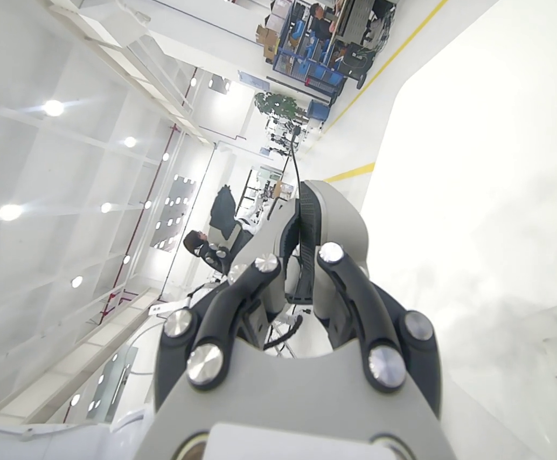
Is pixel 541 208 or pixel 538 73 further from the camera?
pixel 538 73

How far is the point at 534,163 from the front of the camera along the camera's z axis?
23.8 cm

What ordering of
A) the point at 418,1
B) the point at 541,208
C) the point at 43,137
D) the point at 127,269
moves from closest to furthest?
the point at 541,208 < the point at 418,1 < the point at 43,137 < the point at 127,269

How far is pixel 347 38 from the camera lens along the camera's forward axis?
3.080 metres

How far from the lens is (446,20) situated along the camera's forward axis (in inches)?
62.04

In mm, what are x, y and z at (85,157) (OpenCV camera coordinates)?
(-3807, -1500, 4987)

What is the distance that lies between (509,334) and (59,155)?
20.032 ft

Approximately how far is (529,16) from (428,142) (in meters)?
0.213

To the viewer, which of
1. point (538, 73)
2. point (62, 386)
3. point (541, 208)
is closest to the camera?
point (541, 208)

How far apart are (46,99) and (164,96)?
1963mm

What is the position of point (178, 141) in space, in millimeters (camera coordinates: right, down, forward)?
(-2967, -2727, 7141)

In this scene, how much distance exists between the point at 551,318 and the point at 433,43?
2439 millimetres

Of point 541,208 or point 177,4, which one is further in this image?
point 177,4

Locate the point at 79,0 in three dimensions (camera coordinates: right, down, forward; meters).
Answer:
(-2.761, -3.199, 3.142)

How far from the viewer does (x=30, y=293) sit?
496.7 centimetres

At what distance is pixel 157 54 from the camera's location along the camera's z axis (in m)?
4.840

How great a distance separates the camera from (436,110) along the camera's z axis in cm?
42.6

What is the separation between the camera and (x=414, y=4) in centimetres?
219.1

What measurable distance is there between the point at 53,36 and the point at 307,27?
3.976 metres

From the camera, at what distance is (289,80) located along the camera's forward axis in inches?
156.63

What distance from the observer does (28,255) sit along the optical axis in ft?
15.357

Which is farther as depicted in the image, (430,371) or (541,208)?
(541,208)

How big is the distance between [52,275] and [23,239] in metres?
1.059
